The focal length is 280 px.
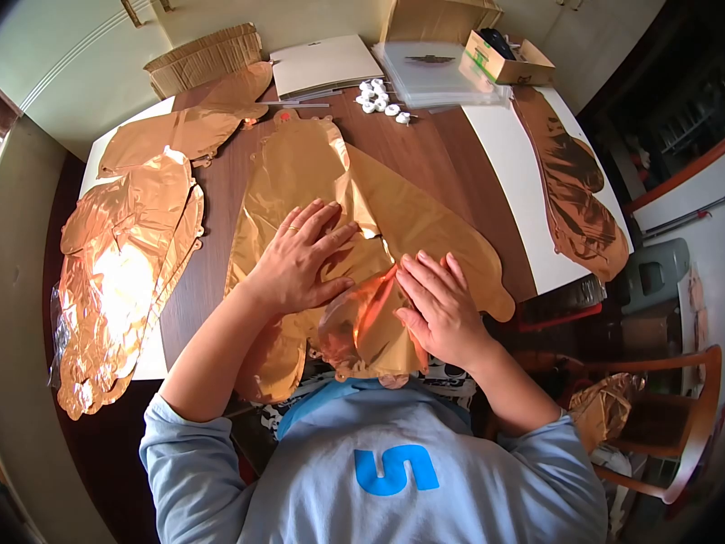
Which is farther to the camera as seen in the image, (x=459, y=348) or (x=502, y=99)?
(x=502, y=99)

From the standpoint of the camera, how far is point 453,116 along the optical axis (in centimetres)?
40.8

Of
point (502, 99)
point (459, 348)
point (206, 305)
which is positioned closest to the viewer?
point (459, 348)

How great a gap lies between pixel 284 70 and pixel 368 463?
619mm

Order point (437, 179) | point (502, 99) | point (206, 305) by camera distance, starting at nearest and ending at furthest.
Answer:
1. point (206, 305)
2. point (437, 179)
3. point (502, 99)

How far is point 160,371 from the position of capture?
0.312m

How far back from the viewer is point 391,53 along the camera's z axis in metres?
0.440

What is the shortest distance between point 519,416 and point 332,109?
54.0cm

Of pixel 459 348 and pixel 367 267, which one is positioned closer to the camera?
pixel 459 348

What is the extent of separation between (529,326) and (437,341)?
0.471 metres

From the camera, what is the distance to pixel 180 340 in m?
0.321

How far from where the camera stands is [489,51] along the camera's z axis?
38.8cm

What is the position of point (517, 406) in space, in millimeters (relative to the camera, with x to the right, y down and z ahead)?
(198, 172, 284)

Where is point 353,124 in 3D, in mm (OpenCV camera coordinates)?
(-13, -237, 402)

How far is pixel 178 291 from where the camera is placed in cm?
33.6

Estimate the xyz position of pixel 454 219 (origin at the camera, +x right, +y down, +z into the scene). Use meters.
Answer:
(0.129, -0.073, 0.371)

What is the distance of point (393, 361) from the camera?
324 millimetres

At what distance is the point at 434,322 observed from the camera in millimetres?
299

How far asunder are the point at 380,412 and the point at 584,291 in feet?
2.191

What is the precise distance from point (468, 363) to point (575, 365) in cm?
69.0

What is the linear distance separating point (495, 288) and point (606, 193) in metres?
0.390

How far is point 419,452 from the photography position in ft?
0.769
